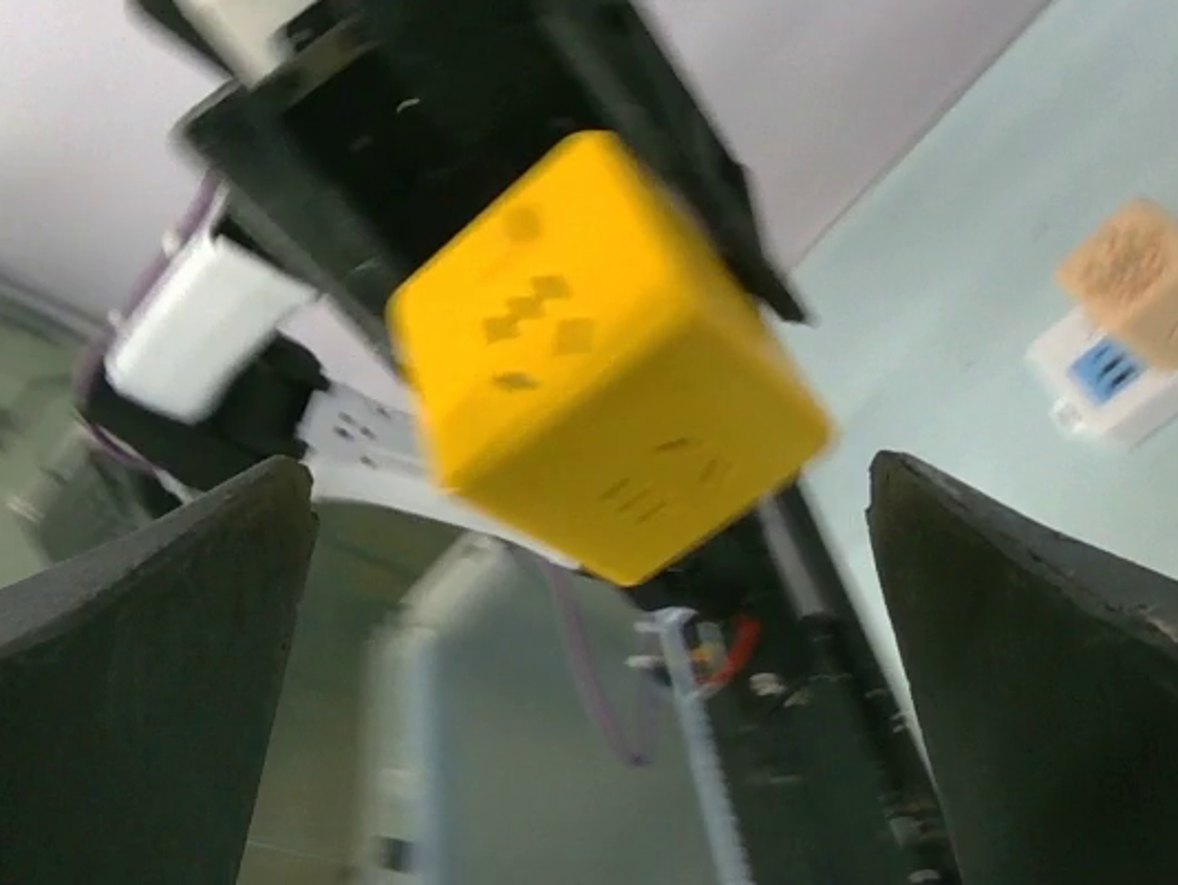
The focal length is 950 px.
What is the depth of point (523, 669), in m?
0.890
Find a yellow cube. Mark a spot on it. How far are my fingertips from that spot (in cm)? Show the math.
Where the fingertips would meet: pixel (588, 468), depth ~ 14.9 cm
Yellow cube: pixel (620, 409), depth ~ 16.4 cm
Forward = object depth - fingertip depth = 16.4 - 14.9 = 1.5 cm
Right of the fingertips ~ 0.5 cm
Down from the fingertips ~ -0.8 cm
Total distance = sqrt(forward**2 + right**2 + down**2) = sqrt(1.5**2 + 0.5**2 + (-0.8)**2) = 1.8 cm
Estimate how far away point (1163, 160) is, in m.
0.575
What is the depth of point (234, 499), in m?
0.118
